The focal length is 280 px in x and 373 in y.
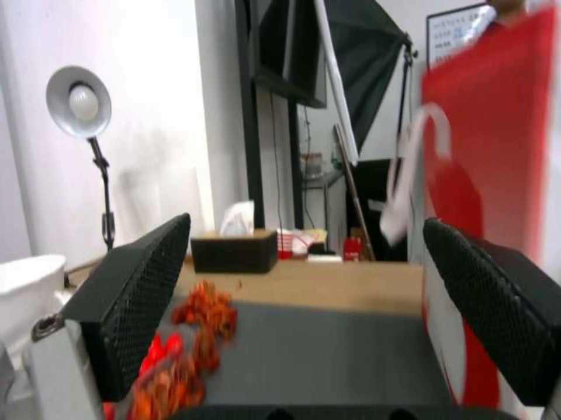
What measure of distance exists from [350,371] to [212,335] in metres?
0.219

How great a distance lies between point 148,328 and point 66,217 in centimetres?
135.5

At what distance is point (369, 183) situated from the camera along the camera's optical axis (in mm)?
2654

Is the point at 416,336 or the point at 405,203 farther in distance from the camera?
the point at 416,336

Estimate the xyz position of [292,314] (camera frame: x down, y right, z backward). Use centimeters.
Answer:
(15.1, 2.1, -55.0)

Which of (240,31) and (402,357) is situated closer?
(402,357)

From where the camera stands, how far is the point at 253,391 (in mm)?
381

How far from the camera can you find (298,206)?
1512 millimetres

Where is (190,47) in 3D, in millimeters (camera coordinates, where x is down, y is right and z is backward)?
(-364, -270, -844)

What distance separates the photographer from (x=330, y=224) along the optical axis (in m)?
1.982

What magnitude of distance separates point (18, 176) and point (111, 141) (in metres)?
0.562

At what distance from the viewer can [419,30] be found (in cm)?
226.4

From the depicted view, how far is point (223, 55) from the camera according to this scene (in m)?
0.956

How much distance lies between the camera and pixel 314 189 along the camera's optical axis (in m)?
1.855

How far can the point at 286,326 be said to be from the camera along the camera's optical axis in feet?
1.686

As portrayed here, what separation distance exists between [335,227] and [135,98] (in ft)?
5.397

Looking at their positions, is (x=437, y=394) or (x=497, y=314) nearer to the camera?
(x=497, y=314)

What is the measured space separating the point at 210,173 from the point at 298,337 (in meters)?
0.538

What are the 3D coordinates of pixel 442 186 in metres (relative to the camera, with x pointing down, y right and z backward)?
(-0.017, 0.158, -0.279)

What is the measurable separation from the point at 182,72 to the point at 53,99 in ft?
1.118

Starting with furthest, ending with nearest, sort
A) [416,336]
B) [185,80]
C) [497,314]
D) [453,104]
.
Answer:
[185,80], [416,336], [453,104], [497,314]

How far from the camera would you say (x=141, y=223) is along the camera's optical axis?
1018mm

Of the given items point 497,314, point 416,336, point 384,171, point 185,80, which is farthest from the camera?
point 384,171
